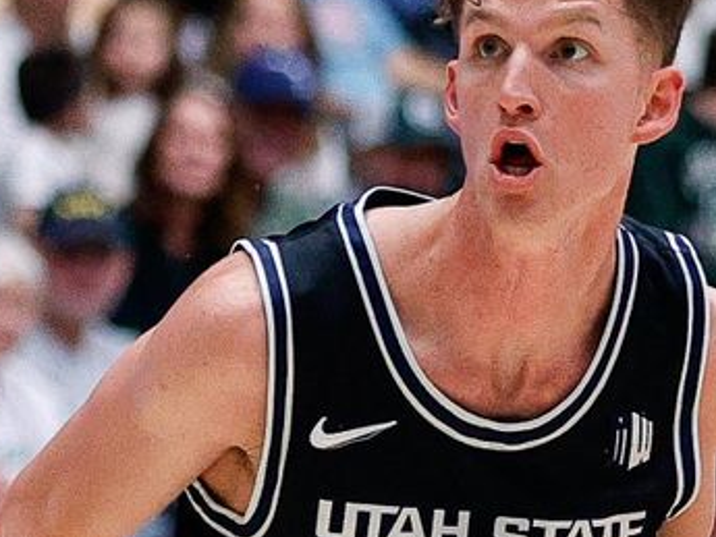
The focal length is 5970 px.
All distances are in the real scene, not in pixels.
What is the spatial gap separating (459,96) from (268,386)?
430mm

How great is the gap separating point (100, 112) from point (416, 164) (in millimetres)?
1118

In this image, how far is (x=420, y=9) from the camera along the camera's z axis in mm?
20444

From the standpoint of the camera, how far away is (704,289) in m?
7.84

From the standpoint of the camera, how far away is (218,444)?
7081mm

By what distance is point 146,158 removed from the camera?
53.8 ft

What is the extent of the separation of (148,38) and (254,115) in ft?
2.05

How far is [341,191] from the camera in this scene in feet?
57.3

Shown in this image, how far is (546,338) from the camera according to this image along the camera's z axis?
7410 millimetres

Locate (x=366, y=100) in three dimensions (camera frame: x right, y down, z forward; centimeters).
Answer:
(3, -54, 1910)

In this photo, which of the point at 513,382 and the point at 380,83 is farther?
the point at 380,83

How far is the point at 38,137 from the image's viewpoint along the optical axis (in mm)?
17271

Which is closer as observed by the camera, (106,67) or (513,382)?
(513,382)

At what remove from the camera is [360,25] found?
19.7 m

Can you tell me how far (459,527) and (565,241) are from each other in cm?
38

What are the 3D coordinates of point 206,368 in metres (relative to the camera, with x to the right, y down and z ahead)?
(-0.18, 0.12, 6.95)

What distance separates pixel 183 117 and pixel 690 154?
9.86 feet

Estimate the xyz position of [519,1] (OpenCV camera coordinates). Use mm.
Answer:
(192, -318, 7093)

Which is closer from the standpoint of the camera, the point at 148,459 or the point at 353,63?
the point at 148,459

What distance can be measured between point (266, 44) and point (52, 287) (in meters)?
2.33

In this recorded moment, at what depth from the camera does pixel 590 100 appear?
710cm
